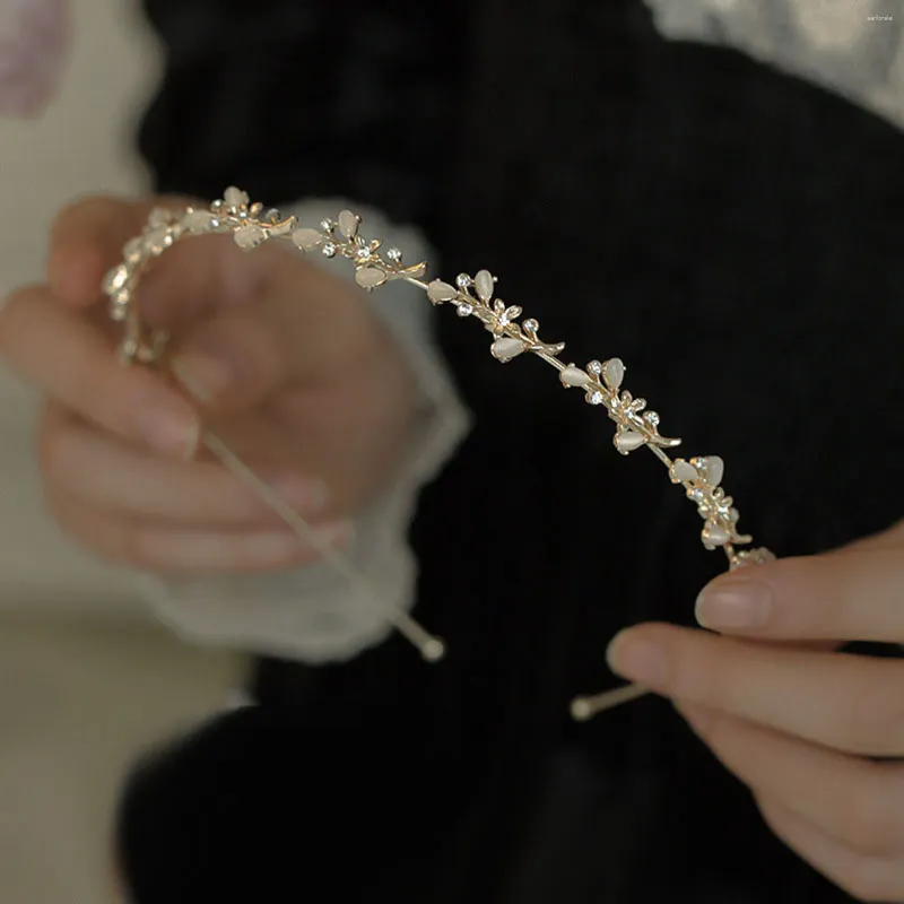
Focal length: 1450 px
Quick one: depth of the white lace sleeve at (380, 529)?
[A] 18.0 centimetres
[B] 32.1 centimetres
B
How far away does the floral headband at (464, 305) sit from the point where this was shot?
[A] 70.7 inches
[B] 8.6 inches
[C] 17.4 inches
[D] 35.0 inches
B
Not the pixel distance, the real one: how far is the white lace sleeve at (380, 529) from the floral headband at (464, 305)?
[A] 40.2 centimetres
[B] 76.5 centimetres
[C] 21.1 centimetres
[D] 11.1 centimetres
D
